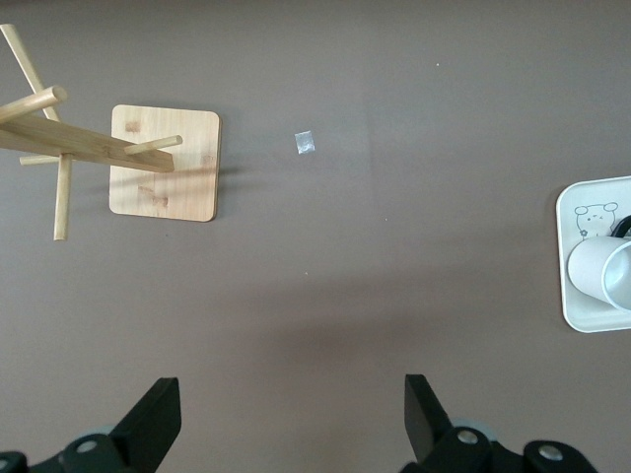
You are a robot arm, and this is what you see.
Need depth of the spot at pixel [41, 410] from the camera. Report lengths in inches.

Approx. 24 inches

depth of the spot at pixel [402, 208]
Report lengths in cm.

Approx. 55 centimeters

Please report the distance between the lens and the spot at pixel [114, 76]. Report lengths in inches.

Approx. 22 inches

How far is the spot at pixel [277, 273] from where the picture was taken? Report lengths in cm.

Approx. 57 centimeters

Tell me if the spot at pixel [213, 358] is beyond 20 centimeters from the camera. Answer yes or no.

Yes

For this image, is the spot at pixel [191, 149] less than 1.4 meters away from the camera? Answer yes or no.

Yes

